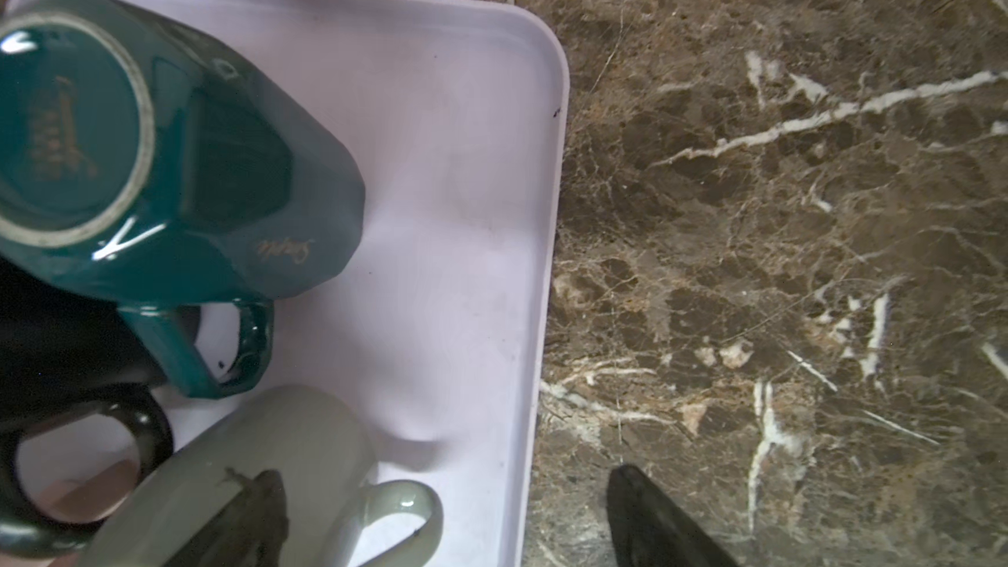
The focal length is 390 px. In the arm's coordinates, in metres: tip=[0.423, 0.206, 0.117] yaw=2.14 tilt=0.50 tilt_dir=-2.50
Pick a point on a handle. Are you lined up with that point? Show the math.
Handle: at (6, 520)
Going straight down, the gripper lands at: (453, 381)
Error right in the image ≈ -0.131 m
Error up in the image ≈ -0.019 m
Image right, in the arm's axes = (cos(yaw), sin(yaw)) = (cos(2.14), sin(2.14)) = (-0.539, 0.842)
Image up, in the arm's axes = (-sin(yaw), cos(yaw)) = (-0.842, -0.539)
Move = error right × image right + error up × image up = -0.131 × (-0.539, 0.842) + (-0.019) × (-0.842, -0.539) = (0.087, -0.100) m
Target = tip + move = (0.423, 0.206) + (0.087, -0.100) = (0.510, 0.106) m
Distance to move = √(0.087² + (-0.100)²) = 0.133 m
Lined up (within 0.02 m)? 0.133 ≥ 0.02, so no
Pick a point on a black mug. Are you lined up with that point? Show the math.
Black mug: at (14, 355)
Going straight down, the gripper lands at: (453, 381)
Error right in the image ≈ -0.132 m
Error up in the image ≈ 0.026 m
Image right, in the arm's axes = (cos(yaw), sin(yaw)) = (cos(2.14), sin(2.14)) = (-0.539, 0.842)
Image up, in the arm's axes = (-sin(yaw), cos(yaw)) = (-0.842, -0.539)
Move = error right × image right + error up × image up = -0.132 × (-0.539, 0.842) + 0.026 × (-0.842, -0.539) = (0.049, -0.125) m
Target = tip + move = (0.423, 0.206) + (0.049, -0.125) = (0.472, 0.081) m
Distance to move = √(0.049² + (-0.125)²) = 0.134 m
Lined up (within 0.02 m)? 0.134 ≥ 0.02, so no
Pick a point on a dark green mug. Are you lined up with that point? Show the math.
Dark green mug: at (138, 169)
Going straight down, the gripper lands at: (453, 381)
Error right in the image ≈ -0.065 m
Error up in the image ≈ 0.070 m
Image right, in the arm's axes = (cos(yaw), sin(yaw)) = (cos(2.14), sin(2.14)) = (-0.539, 0.842)
Image up, in the arm's axes = (-sin(yaw), cos(yaw)) = (-0.842, -0.539)
Move = error right × image right + error up × image up = -0.065 × (-0.539, 0.842) + 0.070 × (-0.842, -0.539) = (-0.024, -0.092) m
Target = tip + move = (0.423, 0.206) + (-0.024, -0.092) = (0.399, 0.114) m
Distance to move = √((-0.024)² + (-0.092)²) = 0.095 m
Lined up (within 0.02 m)? 0.095 ≥ 0.02, so no
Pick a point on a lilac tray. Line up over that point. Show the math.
Lilac tray: at (433, 79)
Going straight down, the gripper lands at: (453, 381)
Error right in the image ≈ -0.011 m
Error up in the image ≈ 0.141 m
Image right, in the arm's axes = (cos(yaw), sin(yaw)) = (cos(2.14), sin(2.14)) = (-0.539, 0.842)
Image up, in the arm's axes = (-sin(yaw), cos(yaw)) = (-0.842, -0.539)
Move = error right × image right + error up × image up = -0.011 × (-0.539, 0.842) + 0.141 × (-0.842, -0.539) = (-0.113, -0.085) m
Target = tip + move = (0.423, 0.206) + (-0.113, -0.085) = (0.310, 0.121) m
Distance to move = √((-0.113)² + (-0.085)²) = 0.141 m
Lined up already (within 0.02 m)? 0.141 ≥ 0.02, so no
